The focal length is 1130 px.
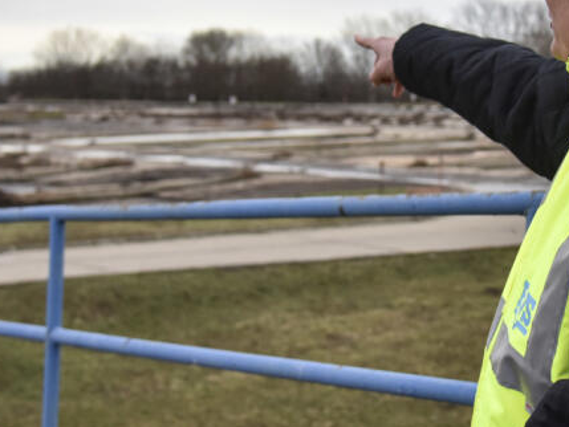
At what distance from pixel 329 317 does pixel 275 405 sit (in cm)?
263

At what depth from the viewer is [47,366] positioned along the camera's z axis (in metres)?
3.74

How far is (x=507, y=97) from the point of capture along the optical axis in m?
2.08

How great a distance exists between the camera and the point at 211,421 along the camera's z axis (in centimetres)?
854

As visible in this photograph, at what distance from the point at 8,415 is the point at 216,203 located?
607cm

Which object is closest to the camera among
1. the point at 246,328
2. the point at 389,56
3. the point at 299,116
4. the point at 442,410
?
the point at 389,56

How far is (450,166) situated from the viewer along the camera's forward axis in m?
28.7

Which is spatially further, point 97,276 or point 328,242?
point 328,242

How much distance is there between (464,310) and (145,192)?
12551 millimetres

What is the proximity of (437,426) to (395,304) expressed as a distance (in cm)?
376

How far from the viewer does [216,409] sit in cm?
883

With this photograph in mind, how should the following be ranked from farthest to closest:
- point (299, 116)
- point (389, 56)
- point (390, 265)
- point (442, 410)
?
1. point (299, 116)
2. point (390, 265)
3. point (442, 410)
4. point (389, 56)

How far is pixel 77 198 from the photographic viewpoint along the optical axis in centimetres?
2283

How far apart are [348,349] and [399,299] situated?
1988 millimetres

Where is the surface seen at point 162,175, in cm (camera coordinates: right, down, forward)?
(-294, -91, 2728)

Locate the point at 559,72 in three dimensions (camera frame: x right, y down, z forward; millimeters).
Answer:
(477, -246, 1973)

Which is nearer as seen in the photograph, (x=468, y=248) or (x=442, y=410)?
(x=442, y=410)

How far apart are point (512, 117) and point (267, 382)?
25.2ft

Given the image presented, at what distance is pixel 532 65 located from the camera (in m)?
2.08

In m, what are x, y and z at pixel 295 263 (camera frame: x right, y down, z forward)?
(0.12, 0.59, 13.40)

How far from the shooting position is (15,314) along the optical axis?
36.7 ft

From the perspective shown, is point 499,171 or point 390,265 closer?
point 390,265

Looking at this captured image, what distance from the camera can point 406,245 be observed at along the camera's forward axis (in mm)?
14634
